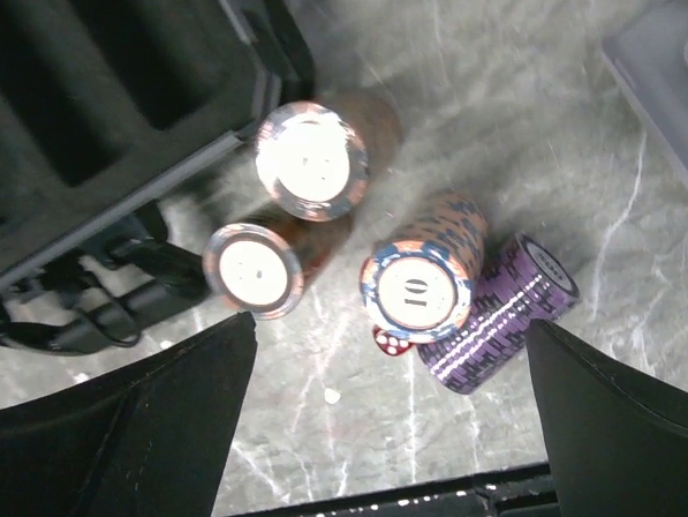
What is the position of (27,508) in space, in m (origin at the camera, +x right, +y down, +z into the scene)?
(-0.039, 0.031, 0.067)

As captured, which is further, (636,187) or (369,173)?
(636,187)

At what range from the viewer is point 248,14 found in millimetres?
180

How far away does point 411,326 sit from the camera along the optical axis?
0.592ft

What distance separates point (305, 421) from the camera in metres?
0.31

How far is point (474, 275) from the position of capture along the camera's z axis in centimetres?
17.6

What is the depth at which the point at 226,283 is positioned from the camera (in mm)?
200

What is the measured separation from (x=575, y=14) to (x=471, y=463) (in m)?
0.23

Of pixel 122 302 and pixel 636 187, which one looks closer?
pixel 636 187

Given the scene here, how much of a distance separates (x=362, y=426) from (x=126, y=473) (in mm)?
221

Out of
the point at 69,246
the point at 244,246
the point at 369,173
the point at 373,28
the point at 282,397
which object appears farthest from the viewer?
the point at 282,397

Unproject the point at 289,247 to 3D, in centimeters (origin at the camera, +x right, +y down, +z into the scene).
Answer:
(-1.9, -0.4, 18.7)

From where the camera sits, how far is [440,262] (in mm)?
169

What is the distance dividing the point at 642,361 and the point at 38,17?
1.006ft

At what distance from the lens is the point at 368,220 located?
0.24 meters

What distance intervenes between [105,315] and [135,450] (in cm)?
22.1

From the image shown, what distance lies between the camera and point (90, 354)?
1.123 feet

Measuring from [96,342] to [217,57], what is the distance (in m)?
0.19

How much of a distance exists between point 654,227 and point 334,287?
0.15 metres

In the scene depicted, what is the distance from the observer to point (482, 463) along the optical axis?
27.7 cm

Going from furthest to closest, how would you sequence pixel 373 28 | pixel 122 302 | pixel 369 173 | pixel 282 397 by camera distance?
pixel 282 397, pixel 122 302, pixel 373 28, pixel 369 173

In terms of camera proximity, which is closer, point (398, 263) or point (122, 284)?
point (398, 263)

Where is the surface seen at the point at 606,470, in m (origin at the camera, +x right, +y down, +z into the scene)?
(0.046, 0.038, 0.083)
